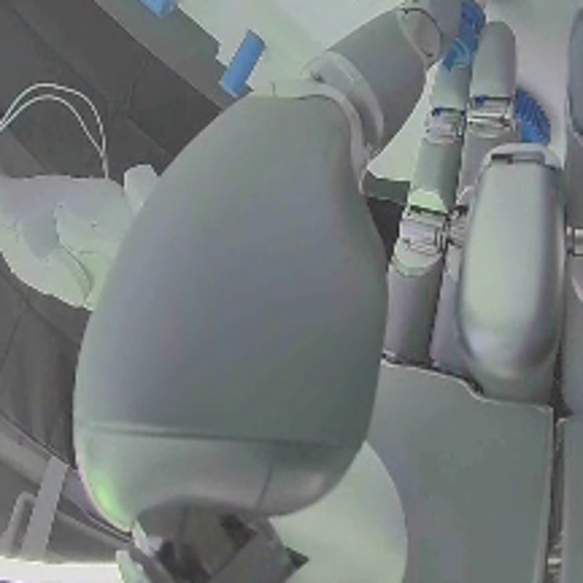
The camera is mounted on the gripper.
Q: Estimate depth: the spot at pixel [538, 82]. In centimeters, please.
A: 11.5cm
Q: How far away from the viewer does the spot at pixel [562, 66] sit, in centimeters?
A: 9.9cm
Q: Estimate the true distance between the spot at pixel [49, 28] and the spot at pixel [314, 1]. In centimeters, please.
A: 137.7cm
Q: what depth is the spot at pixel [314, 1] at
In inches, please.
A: 6.4in
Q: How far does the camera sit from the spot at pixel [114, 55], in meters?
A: 1.145m
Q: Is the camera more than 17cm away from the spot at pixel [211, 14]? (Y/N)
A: Y
